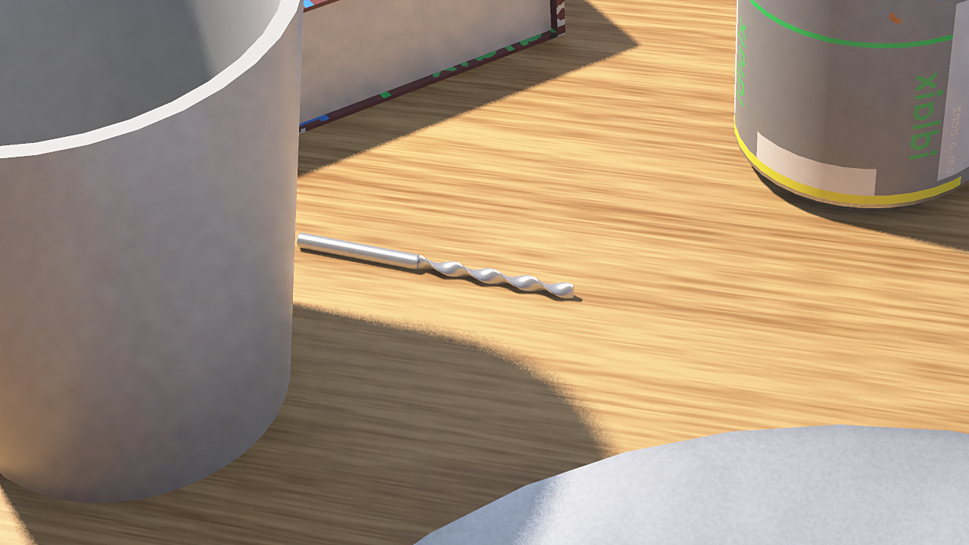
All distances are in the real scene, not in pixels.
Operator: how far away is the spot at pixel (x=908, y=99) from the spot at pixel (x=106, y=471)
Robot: 161mm.
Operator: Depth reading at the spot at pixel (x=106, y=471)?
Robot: 338mm.
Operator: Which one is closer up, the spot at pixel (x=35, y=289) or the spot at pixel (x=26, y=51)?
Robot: The spot at pixel (x=35, y=289).
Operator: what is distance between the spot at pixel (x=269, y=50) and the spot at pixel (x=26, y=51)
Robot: 78mm.
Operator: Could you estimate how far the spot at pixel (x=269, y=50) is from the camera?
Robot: 299mm.
